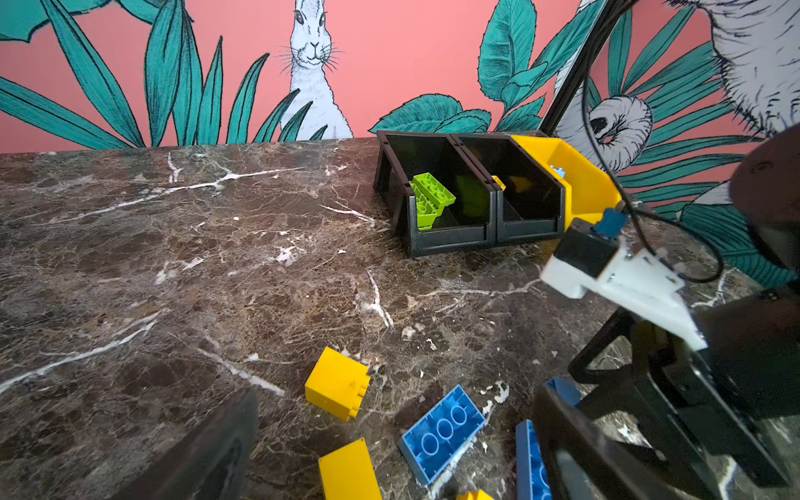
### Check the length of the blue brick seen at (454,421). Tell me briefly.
Around 67mm long.

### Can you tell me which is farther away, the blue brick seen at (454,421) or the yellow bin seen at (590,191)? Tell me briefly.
The yellow bin, by depth.

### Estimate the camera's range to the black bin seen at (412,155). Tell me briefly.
436mm from the camera.

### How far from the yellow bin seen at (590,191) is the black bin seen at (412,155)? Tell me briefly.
Roughly 309mm.

